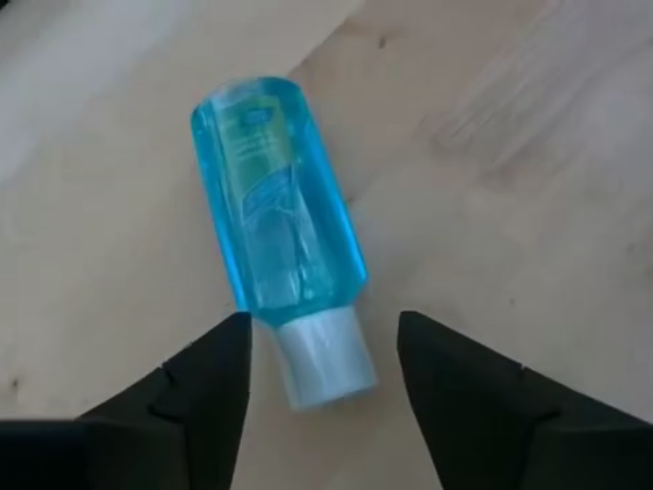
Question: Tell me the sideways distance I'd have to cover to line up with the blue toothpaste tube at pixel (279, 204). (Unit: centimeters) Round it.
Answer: Left by 1cm

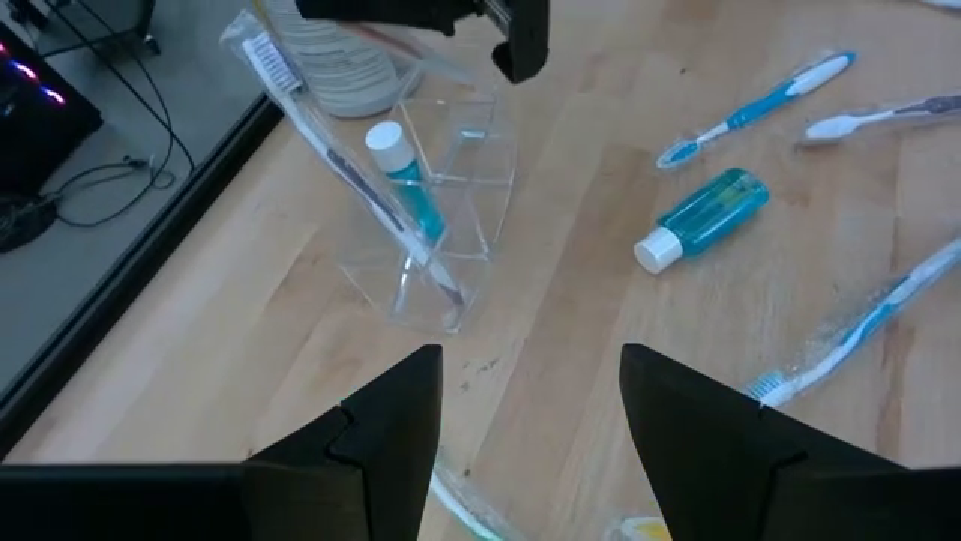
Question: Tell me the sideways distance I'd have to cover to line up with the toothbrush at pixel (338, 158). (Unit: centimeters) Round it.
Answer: Left by 9cm

